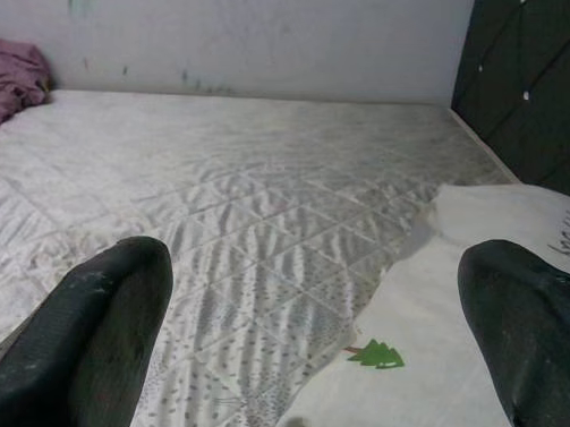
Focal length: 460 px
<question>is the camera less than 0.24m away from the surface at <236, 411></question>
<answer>no</answer>
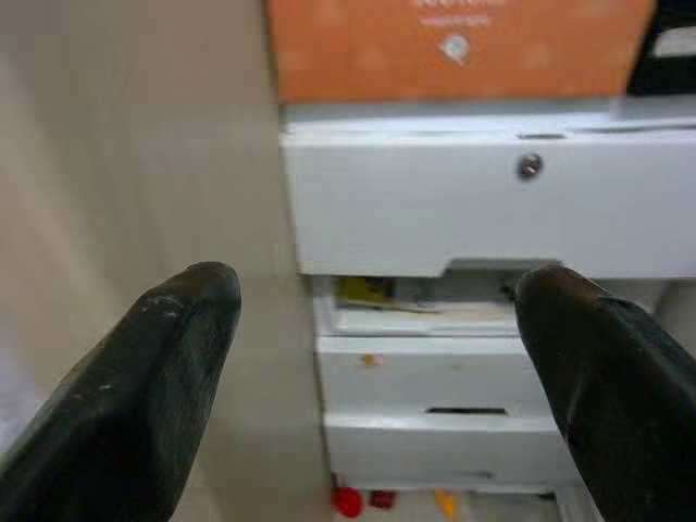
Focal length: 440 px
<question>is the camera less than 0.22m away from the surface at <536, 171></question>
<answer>no</answer>
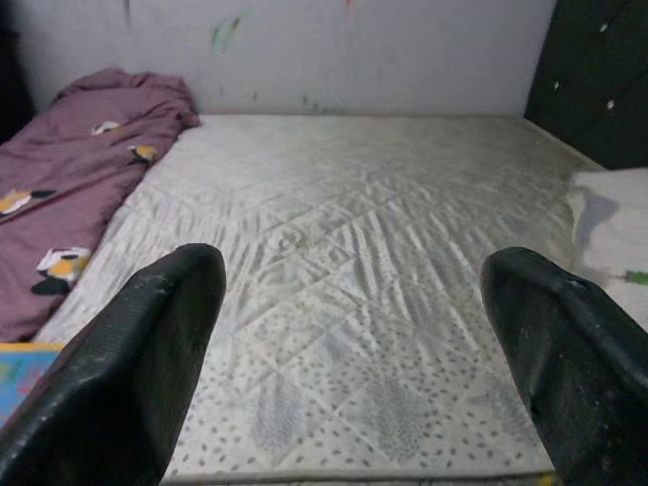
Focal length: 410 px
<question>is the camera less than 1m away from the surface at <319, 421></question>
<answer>yes</answer>
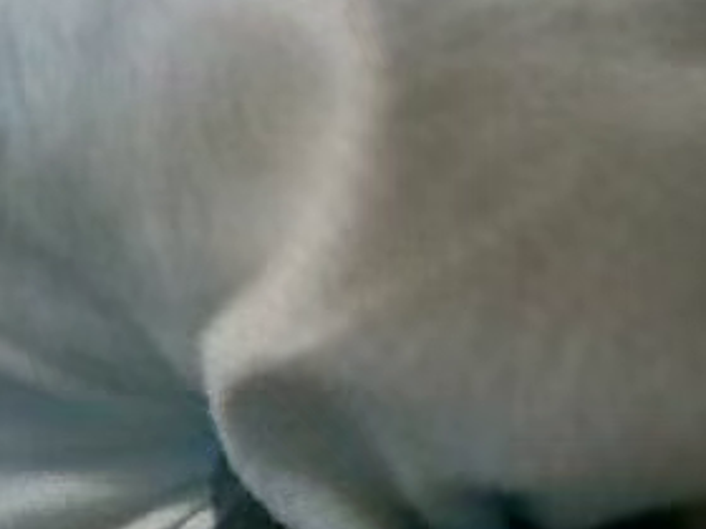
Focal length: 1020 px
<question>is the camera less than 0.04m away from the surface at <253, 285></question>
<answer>no</answer>
